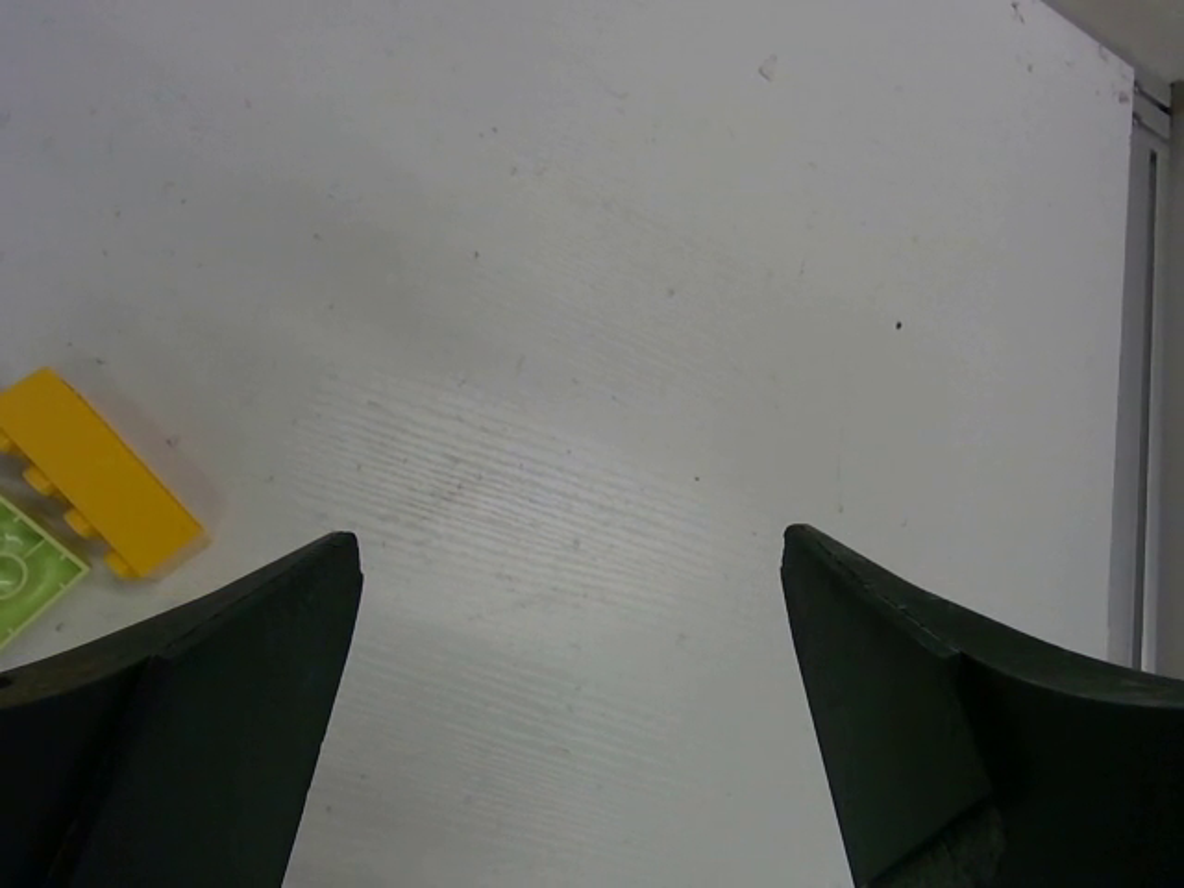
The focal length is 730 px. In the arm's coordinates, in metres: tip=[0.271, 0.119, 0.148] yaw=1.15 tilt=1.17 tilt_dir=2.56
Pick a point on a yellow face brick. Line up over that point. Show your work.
Yellow face brick: pixel (80, 463)
Spot straight below the gripper: (459, 591)
Gap right in the picture ≈ -0.114 m
Gap up in the picture ≈ 0.031 m
Picture right, in the arm's axes = (cos(yaw), sin(yaw)) = (cos(1.15), sin(1.15)) = (0.408, 0.913)
Picture up, in the arm's axes = (-sin(yaw), cos(yaw)) = (-0.913, 0.408)
Move = gap right · picture right + gap up · picture up = -0.114 · (0.408, 0.913) + 0.031 · (-0.913, 0.408) = (-0.075, -0.091) m
New position = tip + move = (0.271, 0.119) + (-0.075, -0.091) = (0.196, 0.028) m
Distance to move = √((-0.075)² + (-0.091)²) = 0.118 m
Lined up to begin with (within 0.02 m)? 0.118 ≥ 0.02, so no
